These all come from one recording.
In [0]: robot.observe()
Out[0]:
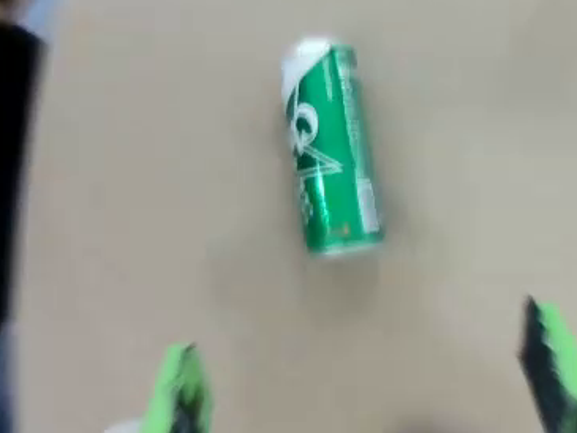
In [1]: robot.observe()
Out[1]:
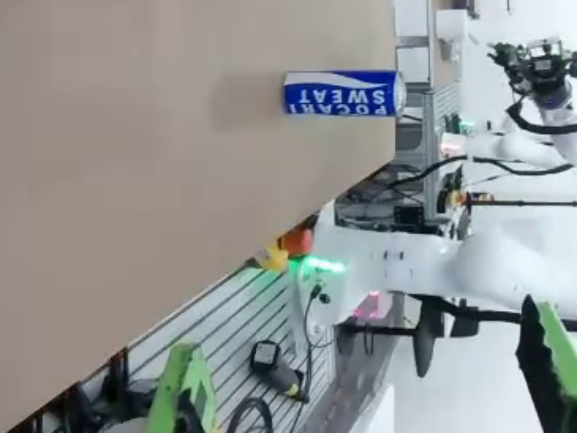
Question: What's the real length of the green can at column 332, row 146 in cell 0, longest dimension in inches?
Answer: 5.3 in.

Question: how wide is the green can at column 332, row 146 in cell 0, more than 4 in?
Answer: No.

